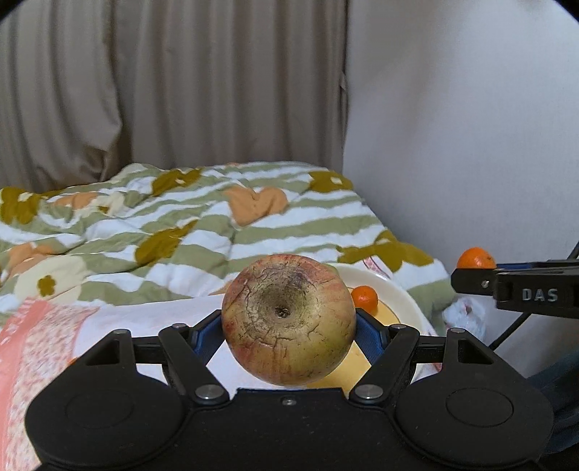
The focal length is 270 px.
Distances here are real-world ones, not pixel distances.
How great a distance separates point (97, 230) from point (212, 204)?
16.20 inches

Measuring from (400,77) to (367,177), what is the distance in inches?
19.31

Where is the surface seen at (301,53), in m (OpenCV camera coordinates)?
(0.057, -0.975, 1.066)

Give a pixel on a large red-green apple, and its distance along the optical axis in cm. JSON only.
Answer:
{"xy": [288, 319], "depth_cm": 11.6}

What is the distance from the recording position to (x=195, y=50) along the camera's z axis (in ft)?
3.053

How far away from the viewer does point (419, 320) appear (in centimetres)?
29.8

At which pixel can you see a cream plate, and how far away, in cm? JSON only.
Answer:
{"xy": [402, 301], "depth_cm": 33.1}

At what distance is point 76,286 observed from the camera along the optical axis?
56.6 cm

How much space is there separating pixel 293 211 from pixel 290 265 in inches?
30.44

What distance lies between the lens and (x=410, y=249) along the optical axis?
1.954 ft

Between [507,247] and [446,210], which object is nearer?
[507,247]

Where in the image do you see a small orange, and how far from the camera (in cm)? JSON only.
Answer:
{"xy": [364, 298], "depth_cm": 32.4}

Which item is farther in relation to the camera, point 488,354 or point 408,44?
point 408,44

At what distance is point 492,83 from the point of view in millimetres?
456

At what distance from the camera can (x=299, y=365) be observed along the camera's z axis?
112mm

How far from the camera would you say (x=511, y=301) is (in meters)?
0.101

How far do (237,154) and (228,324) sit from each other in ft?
4.407

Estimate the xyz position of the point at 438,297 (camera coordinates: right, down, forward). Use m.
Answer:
(0.322, 0.097, 0.523)

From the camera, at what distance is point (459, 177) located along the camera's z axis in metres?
0.678

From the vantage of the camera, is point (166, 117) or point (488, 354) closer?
point (488, 354)
